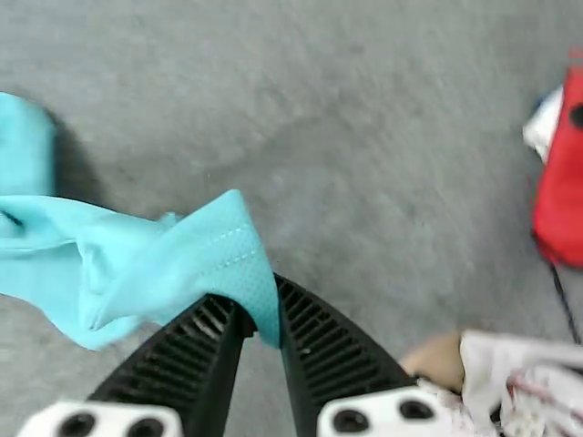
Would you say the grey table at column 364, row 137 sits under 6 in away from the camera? no
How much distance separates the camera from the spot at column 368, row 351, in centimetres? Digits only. 9.4
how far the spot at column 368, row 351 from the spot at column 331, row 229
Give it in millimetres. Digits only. 240
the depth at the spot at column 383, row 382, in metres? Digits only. 0.087
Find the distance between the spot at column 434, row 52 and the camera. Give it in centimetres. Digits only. 36.7
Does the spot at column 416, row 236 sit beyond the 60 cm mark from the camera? no
